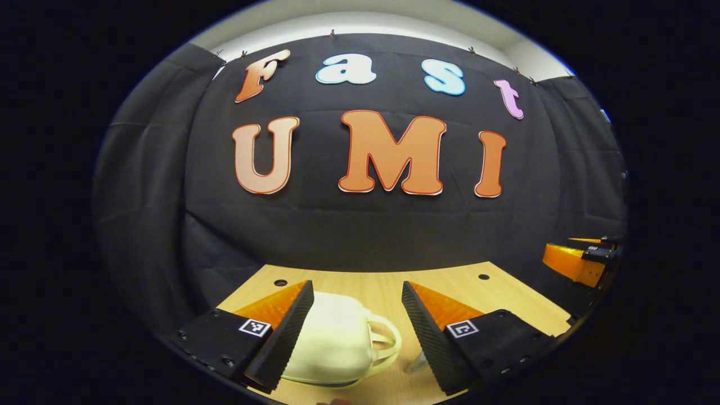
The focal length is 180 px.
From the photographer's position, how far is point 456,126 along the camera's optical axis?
489 mm

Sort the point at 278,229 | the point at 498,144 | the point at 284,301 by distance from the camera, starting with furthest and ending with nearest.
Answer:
the point at 278,229, the point at 498,144, the point at 284,301

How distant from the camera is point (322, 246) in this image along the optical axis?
2.076 feet

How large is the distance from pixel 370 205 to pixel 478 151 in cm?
43.3

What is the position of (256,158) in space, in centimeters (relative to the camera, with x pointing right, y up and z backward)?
(-35.7, 18.5, -53.7)

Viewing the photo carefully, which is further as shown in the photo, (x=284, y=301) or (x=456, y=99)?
(x=456, y=99)

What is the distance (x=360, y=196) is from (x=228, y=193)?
52.2 centimetres

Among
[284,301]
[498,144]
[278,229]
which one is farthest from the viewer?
[278,229]

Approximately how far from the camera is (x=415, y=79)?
456mm

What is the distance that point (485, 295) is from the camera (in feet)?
1.452

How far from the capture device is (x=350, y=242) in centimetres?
63.2

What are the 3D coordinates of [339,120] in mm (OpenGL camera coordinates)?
(-59, 300, -496)

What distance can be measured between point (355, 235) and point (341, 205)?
13.5 centimetres

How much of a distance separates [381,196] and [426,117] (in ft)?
1.098

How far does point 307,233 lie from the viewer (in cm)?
62.3

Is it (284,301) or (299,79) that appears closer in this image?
(284,301)

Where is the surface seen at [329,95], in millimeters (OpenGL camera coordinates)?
(-92, 400, -469)

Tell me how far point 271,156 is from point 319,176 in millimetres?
186

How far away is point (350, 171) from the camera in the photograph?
0.548m

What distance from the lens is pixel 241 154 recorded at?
531 millimetres

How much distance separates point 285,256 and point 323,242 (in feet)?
0.573

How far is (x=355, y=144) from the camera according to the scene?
1.703 feet

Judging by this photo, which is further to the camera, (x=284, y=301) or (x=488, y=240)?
(x=488, y=240)
